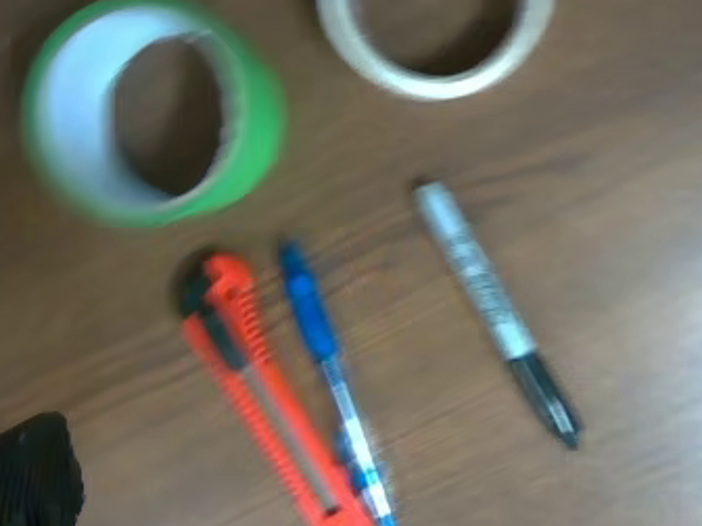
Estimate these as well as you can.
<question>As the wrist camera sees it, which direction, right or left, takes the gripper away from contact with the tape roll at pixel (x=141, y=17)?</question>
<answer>right</answer>
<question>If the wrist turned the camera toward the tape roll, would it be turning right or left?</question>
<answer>left</answer>
